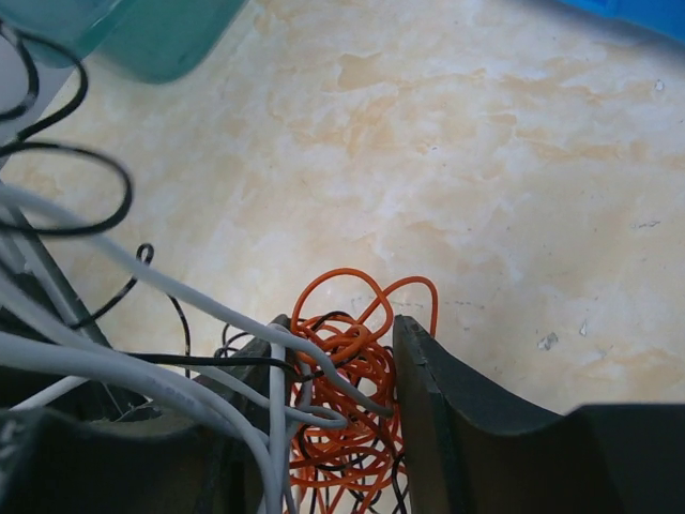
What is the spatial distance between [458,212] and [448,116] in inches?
2.31

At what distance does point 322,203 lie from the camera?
0.895 feet

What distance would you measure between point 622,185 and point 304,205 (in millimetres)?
167

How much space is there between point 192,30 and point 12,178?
0.832ft

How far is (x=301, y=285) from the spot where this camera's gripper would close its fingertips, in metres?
0.115

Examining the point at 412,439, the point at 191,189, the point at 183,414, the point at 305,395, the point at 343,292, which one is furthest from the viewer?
the point at 191,189

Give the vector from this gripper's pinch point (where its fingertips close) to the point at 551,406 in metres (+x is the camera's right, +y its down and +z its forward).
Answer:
(0.084, 0.039, 0.035)

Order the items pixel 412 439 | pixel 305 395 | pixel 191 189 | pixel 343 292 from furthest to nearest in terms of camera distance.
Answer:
pixel 191 189 → pixel 343 292 → pixel 305 395 → pixel 412 439

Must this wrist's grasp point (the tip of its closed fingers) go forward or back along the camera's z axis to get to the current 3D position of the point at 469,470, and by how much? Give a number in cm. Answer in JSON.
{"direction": "back", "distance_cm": 9.6}

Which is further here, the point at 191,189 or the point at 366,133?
the point at 191,189

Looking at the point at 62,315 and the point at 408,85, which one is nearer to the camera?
the point at 408,85

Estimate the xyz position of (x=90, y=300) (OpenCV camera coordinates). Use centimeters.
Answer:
(-18.4, 3.2, 34.3)

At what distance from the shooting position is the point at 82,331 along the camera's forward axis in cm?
33.0

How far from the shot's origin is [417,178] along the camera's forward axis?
249mm

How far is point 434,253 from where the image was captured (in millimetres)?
231

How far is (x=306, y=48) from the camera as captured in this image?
0.324 meters

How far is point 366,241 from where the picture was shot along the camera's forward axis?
25.1 cm

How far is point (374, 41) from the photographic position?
0.297m

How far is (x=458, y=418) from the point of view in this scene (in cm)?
6.7

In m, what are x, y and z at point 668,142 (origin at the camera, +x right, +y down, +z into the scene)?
(0.143, -0.050, 0.196)

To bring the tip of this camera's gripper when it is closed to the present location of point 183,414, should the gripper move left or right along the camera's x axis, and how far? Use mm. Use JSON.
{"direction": "left", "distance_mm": 27}

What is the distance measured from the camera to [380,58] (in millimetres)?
290

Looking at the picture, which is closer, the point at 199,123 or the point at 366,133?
the point at 366,133

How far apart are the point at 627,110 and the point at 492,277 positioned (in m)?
0.099

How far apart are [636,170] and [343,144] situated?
0.512 ft

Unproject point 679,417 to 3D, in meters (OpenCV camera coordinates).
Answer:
(0.024, 0.012, 0.032)

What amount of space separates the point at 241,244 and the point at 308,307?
0.225 feet
